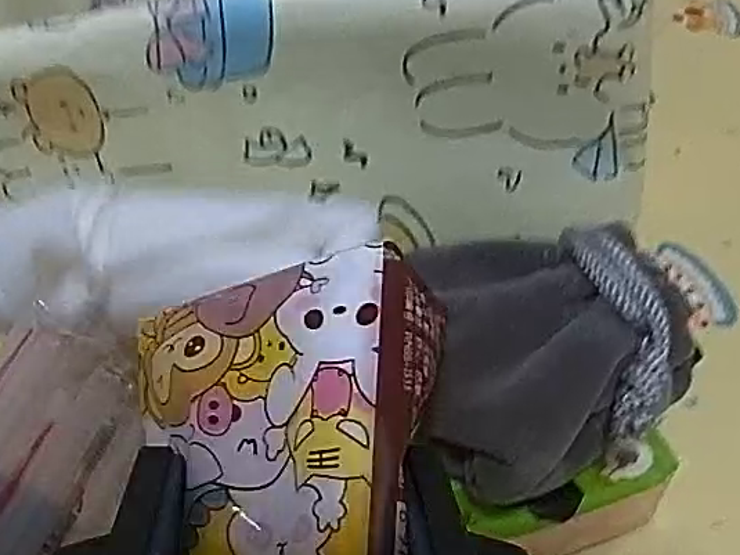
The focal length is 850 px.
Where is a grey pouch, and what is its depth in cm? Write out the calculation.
Location: (549, 355)
Endpoints: (539, 241), (568, 481)
Size in the image = √((568 − 539)² + (481 − 241)²) = 242 px
True size ≈ 4.7 cm
Depth = focal length × true size ÷ size in the image = 850 × 4.7 ÷ 242 = 16.5 cm
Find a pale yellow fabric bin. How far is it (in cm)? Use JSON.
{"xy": [280, 57], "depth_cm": 18.1}
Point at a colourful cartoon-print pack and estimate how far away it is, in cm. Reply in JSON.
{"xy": [280, 417], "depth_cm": 11.2}
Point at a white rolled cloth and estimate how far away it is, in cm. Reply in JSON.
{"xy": [155, 237], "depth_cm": 14.2}
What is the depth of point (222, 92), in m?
0.187
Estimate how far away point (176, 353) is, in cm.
12.8
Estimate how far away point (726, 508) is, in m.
0.170
